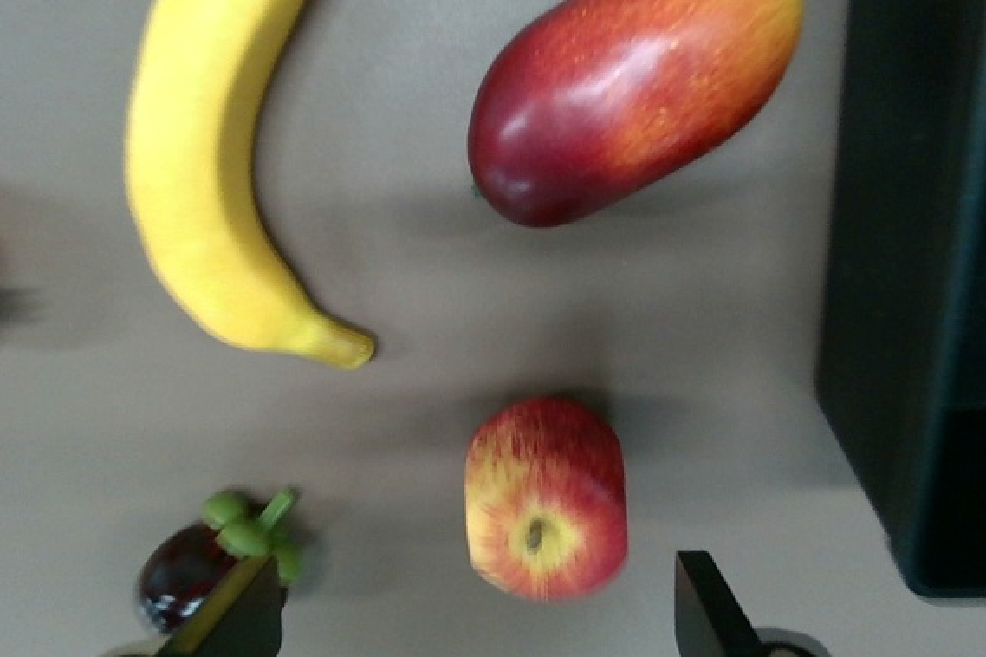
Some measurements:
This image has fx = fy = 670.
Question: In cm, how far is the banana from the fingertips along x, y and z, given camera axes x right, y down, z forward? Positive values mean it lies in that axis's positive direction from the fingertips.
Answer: [-9.5, -11.9, 7.0]

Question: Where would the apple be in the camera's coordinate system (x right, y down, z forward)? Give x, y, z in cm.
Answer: [0.8, 6.6, 24.1]

